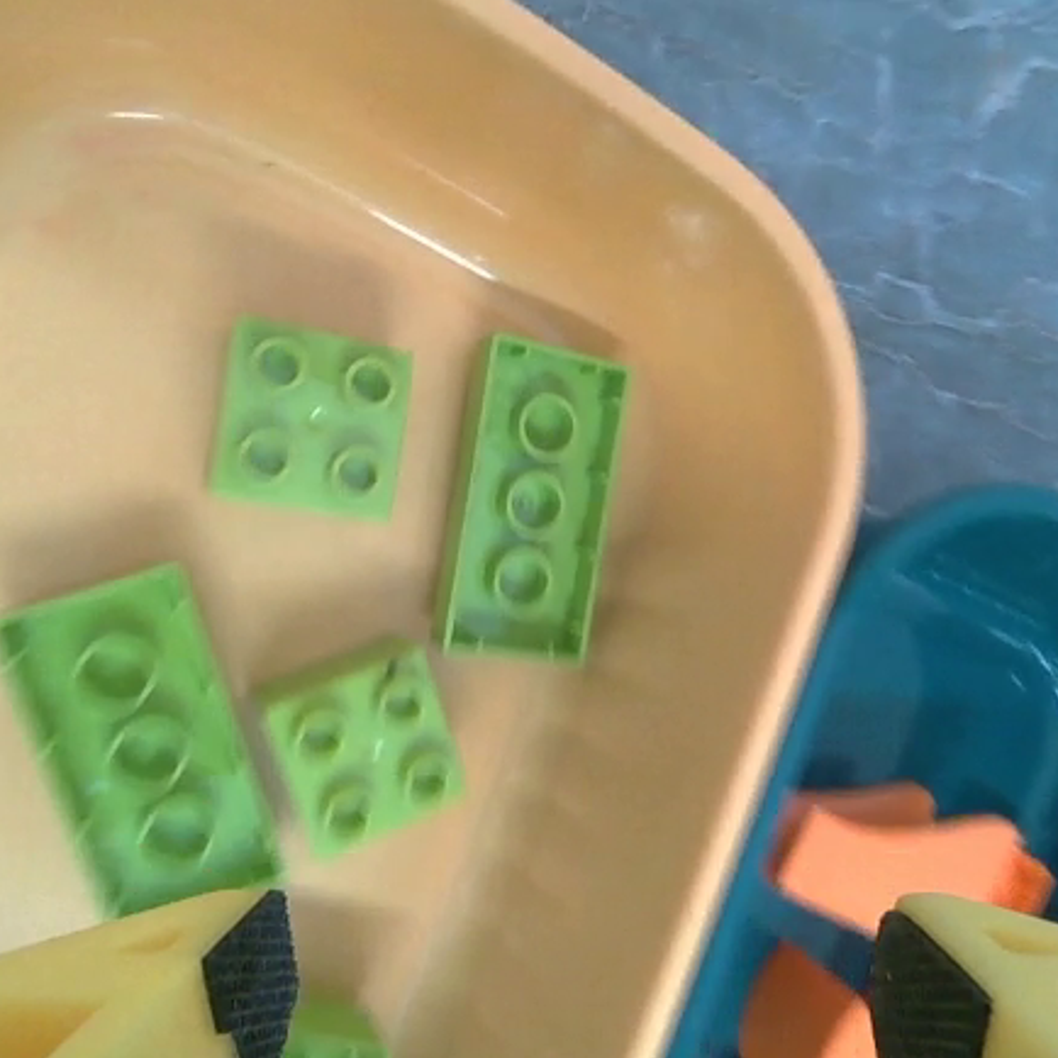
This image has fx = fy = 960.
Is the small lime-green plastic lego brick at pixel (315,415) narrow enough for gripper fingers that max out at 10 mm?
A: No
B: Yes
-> A
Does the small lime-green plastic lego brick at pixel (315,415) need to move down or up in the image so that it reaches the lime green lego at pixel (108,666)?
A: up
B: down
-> B
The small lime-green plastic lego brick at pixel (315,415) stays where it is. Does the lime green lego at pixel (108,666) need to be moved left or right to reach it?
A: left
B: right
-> B
